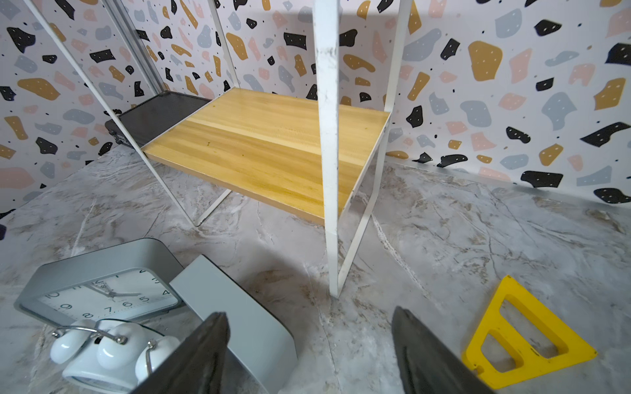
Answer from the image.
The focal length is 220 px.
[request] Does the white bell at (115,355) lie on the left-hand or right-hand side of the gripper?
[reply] Pretty sure it's left.
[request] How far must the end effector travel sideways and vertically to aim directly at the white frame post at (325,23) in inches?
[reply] It needs 0 inches to the right and 4 inches up.
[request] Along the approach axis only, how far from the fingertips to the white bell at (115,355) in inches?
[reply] That'd be 2 inches.
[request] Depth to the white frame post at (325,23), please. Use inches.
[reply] That's 4 inches.
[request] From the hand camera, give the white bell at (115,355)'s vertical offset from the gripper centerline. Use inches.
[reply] Around 5 inches down, I think.
